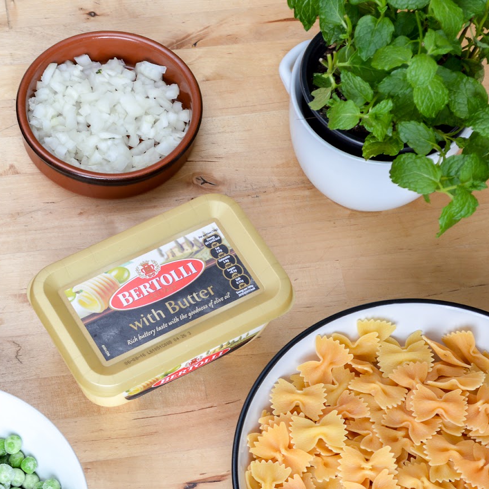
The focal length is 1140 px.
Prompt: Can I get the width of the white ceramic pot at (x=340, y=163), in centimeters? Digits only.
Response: 12.2

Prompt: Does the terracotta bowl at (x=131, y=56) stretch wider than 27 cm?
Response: No.

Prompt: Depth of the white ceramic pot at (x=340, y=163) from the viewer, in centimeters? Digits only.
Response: 76.6

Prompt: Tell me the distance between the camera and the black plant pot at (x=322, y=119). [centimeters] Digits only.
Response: 74.5

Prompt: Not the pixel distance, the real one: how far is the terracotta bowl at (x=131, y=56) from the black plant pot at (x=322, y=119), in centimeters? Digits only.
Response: 16.2

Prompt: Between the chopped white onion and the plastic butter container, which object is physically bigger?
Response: plastic butter container

